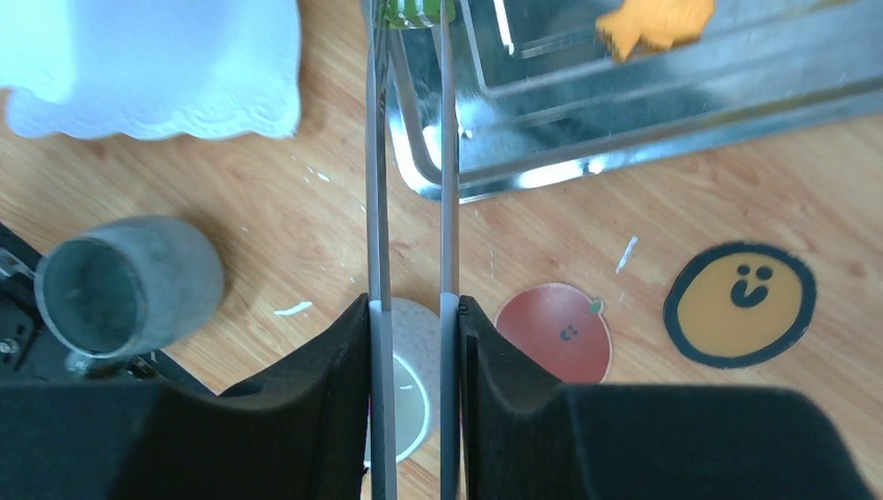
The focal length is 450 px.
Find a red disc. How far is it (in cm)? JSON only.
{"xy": [550, 320], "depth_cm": 31.5}
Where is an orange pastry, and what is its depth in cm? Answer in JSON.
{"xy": [657, 23], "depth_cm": 26.0}
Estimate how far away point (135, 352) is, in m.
0.294
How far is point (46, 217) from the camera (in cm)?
38.4
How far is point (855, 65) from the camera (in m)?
0.256
